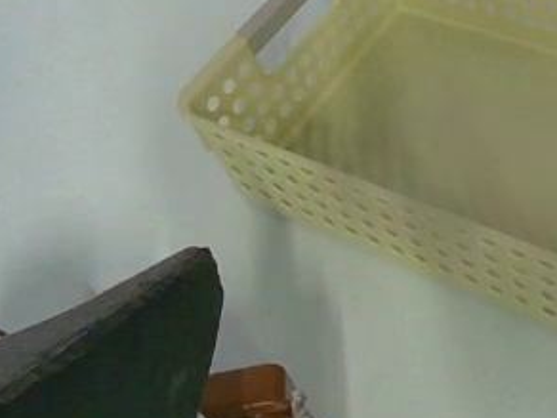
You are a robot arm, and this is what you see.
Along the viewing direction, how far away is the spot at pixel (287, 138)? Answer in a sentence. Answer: The z-distance from the camera to the spot at pixel (287, 138) is 52.2 centimetres.
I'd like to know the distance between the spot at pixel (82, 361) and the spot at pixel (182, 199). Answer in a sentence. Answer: The real-world distance between the spot at pixel (82, 361) and the spot at pixel (182, 199) is approximately 41.5 centimetres.
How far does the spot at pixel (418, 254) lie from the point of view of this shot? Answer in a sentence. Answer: The z-distance from the camera to the spot at pixel (418, 254) is 42.1 centimetres.
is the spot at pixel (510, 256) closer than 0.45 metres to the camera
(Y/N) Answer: Y
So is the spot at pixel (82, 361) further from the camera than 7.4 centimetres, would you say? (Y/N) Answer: Y
